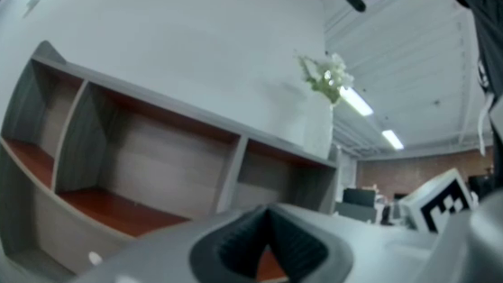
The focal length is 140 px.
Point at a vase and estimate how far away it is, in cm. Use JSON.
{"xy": [316, 141], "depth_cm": 32.4}
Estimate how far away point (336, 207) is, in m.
2.139
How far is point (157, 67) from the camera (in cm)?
28.4
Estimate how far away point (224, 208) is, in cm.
19.1
